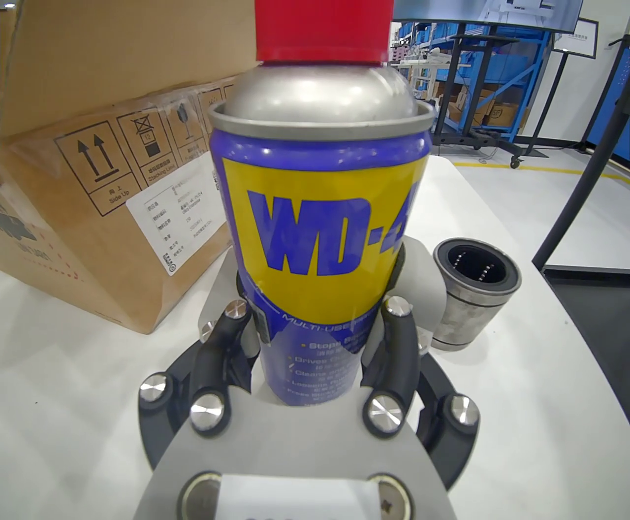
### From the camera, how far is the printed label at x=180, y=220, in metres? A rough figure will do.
0.21 metres or so.

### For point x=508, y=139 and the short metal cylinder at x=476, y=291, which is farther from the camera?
Point x=508, y=139 sits farther back.

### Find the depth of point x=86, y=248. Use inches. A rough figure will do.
Somewhere near 6 inches.

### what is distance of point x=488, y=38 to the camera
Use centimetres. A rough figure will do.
Maybe 155 centimetres.

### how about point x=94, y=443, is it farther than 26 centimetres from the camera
Nope

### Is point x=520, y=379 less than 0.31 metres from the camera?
Yep

